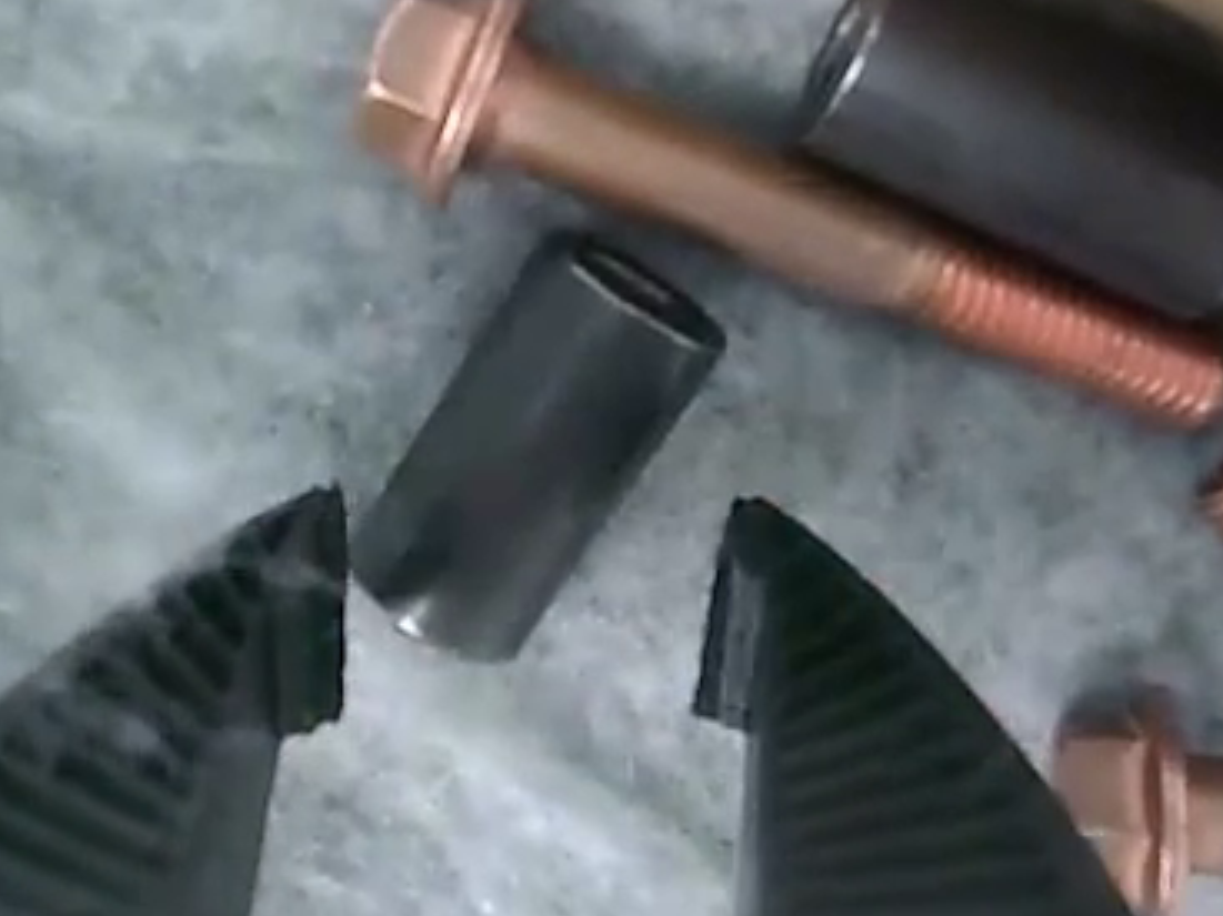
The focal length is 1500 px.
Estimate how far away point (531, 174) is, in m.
0.126
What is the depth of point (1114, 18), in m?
0.124
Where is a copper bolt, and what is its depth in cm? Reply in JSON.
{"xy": [694, 171], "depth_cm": 12.3}
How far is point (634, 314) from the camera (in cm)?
12.2
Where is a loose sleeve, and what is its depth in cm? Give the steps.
Location: (534, 448)
Edge pixels: (403, 632), (649, 272)
Span in the image = sqrt((649 - 403)^2 + (632 - 272)^2) = 436 px
Physical span: about 3.8 cm
Distance from the camera = focal length * physical span / span in the image = 1500 * 3.8 / 436 = 13.1 cm
